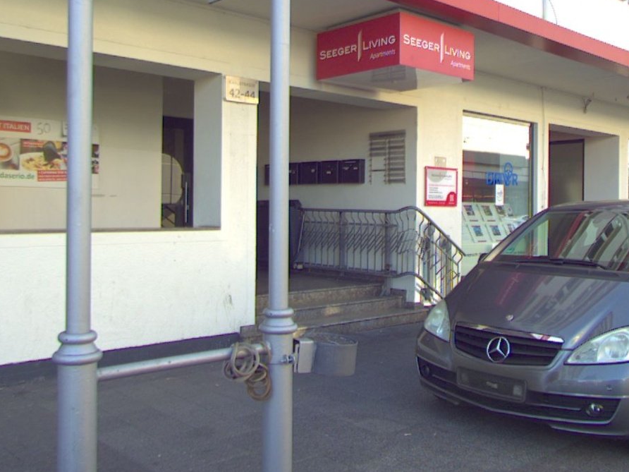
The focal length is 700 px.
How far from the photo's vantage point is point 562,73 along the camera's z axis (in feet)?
34.0

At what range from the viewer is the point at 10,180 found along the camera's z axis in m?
7.53

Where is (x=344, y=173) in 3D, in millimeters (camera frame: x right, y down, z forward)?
(419, -833, 9746)

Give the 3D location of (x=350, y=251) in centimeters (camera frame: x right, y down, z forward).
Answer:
(52, 21, 996)

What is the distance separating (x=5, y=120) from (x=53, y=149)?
58 cm

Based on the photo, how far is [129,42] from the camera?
6222mm

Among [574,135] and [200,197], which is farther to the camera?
[574,135]

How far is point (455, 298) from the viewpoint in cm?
519

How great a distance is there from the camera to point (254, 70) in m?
7.16

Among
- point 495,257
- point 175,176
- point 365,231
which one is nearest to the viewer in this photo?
point 495,257

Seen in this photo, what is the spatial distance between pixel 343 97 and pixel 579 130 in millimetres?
6664

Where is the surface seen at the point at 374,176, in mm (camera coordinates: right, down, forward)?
(822, -787, 9603)

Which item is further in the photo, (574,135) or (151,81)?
(574,135)

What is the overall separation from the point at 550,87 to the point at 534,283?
7.23 m

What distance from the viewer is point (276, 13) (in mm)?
2807

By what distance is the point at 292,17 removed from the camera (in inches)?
109

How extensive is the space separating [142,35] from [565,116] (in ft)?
25.5

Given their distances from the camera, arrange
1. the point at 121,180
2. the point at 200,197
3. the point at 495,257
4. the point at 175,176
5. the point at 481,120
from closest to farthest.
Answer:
the point at 495,257 → the point at 200,197 → the point at 121,180 → the point at 175,176 → the point at 481,120

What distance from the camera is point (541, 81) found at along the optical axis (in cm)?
1097

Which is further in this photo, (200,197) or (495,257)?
(200,197)

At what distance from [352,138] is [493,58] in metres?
2.17

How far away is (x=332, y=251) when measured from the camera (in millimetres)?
10240

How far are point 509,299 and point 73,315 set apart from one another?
3608mm
